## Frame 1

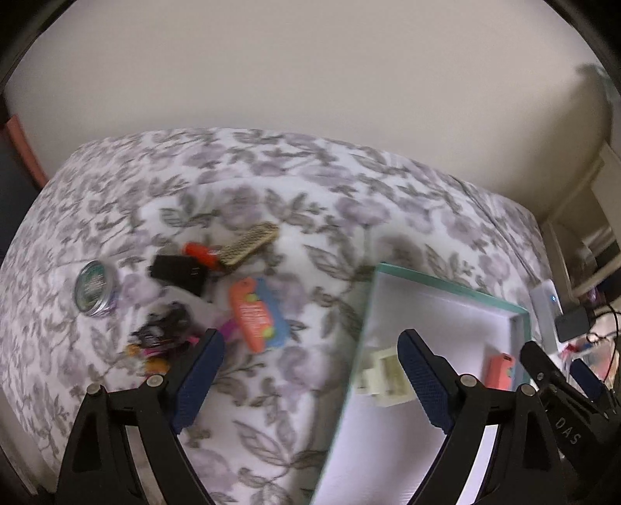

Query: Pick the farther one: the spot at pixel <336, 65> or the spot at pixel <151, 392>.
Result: The spot at pixel <336, 65>
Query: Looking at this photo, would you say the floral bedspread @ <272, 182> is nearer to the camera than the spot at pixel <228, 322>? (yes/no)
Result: No
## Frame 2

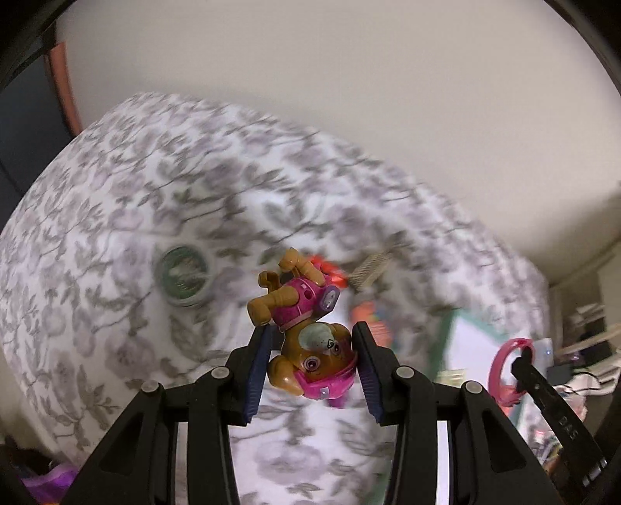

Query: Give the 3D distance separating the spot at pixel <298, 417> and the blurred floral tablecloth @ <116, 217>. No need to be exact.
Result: 36 cm
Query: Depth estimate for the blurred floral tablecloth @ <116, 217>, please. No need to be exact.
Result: 26 cm
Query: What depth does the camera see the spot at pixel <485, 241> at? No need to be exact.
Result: 38 cm
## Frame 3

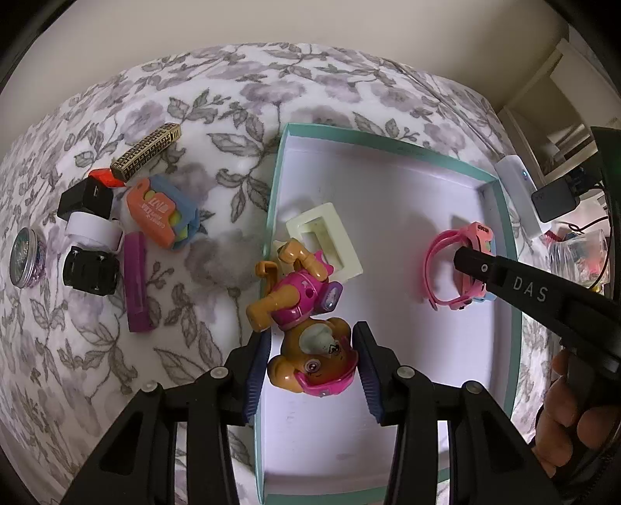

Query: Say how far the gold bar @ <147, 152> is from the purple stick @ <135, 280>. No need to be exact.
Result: 11 cm
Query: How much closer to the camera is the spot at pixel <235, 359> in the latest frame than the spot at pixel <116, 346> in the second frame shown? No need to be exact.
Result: 11 cm
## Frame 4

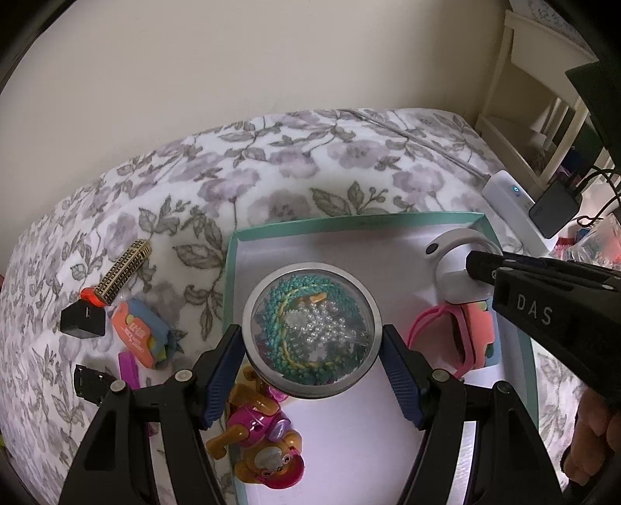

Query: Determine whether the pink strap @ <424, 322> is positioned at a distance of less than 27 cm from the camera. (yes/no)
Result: Yes
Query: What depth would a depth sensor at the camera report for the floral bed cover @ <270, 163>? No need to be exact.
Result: 26 cm
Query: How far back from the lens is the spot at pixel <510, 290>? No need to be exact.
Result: 7 cm
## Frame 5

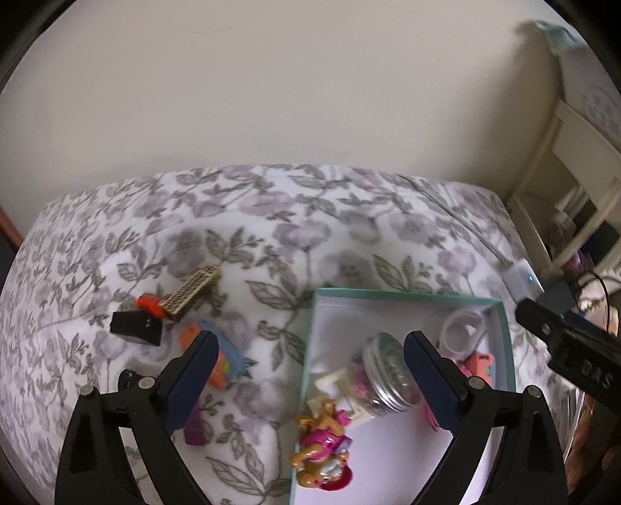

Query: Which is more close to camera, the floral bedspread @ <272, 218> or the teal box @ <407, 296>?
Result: The teal box
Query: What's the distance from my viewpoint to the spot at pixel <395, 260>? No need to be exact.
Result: 28 cm
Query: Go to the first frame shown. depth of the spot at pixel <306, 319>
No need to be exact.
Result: 23 cm
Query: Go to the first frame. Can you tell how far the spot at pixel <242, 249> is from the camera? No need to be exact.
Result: 23 cm
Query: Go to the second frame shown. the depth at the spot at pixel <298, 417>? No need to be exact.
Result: 22 cm
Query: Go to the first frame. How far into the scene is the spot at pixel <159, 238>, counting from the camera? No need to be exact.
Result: 26 cm
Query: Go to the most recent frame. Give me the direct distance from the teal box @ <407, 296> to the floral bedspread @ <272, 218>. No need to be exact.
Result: 20 cm
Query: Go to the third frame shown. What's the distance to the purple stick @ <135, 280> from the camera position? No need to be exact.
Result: 15 cm
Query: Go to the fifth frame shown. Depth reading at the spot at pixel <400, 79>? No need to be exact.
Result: 27 cm
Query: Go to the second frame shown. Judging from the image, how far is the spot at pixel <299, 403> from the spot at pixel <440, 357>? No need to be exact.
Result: 18 cm
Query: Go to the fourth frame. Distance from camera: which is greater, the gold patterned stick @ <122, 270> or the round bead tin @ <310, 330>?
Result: The gold patterned stick
